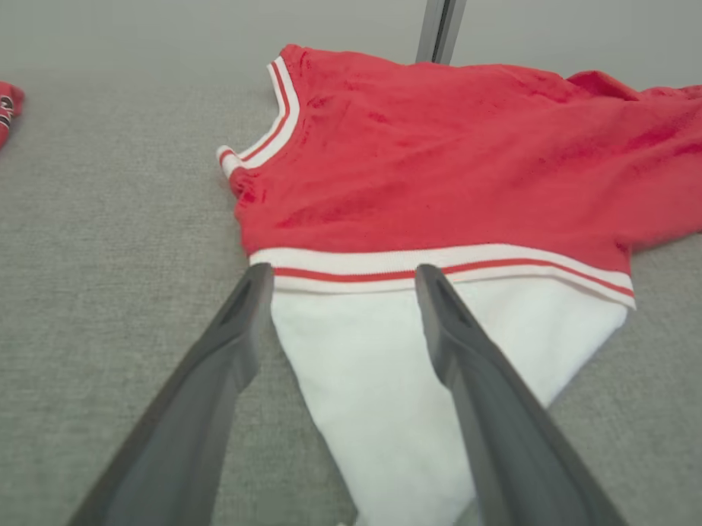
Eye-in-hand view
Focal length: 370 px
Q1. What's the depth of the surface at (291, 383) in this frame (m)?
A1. 0.132 metres

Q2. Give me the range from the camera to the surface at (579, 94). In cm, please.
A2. 33.2 centimetres

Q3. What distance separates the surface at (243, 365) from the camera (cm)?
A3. 8.1 centimetres

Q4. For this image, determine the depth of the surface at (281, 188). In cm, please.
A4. 18.3 centimetres

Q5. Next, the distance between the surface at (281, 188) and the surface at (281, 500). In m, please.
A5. 0.130 metres

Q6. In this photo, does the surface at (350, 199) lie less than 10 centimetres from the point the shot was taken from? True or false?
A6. false

